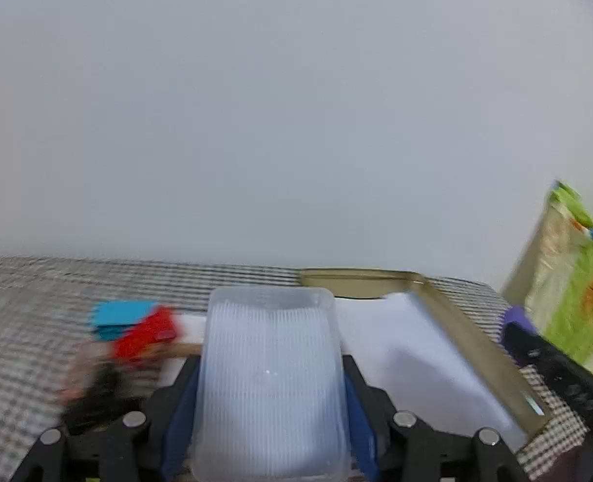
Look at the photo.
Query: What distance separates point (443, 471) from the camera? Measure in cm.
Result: About 5.7 cm
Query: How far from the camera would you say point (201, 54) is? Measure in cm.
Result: About 34.7 cm
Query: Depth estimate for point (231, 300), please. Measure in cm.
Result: About 12.5 cm
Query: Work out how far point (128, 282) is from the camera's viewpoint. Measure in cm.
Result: About 35.0 cm
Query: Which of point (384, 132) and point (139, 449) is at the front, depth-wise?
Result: Point (139, 449)
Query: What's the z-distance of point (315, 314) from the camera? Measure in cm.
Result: About 12.4 cm
